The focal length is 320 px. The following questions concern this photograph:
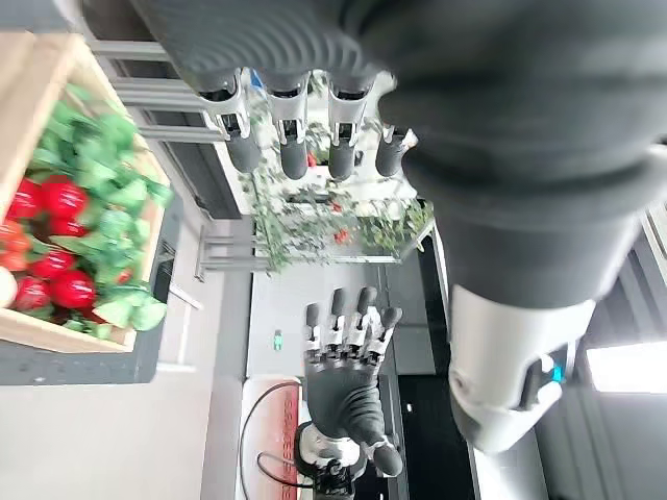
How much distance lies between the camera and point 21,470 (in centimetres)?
89.4

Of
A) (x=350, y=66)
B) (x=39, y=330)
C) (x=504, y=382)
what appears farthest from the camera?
(x=39, y=330)

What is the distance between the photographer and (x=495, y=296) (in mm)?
83

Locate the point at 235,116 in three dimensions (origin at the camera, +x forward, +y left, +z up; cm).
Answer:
(13.3, 4.3, 6.2)

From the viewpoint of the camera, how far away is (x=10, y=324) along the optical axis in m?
0.295

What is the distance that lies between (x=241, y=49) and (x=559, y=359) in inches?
4.76

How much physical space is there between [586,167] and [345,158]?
14.1 centimetres

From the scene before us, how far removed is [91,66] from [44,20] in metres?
0.185

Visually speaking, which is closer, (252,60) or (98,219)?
(252,60)

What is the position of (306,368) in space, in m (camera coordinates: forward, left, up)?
(0.357, 0.037, -0.109)

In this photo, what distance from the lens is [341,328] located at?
0.344 m

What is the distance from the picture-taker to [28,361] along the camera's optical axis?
1.387 feet

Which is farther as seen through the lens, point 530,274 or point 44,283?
point 44,283

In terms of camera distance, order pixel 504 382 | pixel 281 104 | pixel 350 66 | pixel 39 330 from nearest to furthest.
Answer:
1. pixel 350 66
2. pixel 504 382
3. pixel 281 104
4. pixel 39 330

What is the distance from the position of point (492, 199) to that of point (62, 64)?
16.88 inches

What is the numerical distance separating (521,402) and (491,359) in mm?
24

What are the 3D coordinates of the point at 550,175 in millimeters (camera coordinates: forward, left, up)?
(57, -36, 16)

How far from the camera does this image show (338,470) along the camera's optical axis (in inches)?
14.41

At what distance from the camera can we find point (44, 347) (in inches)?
16.95

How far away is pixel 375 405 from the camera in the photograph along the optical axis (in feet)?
1.137

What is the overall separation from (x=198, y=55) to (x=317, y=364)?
31.8 centimetres

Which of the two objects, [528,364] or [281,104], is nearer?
[528,364]

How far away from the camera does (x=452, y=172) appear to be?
0.219 ft
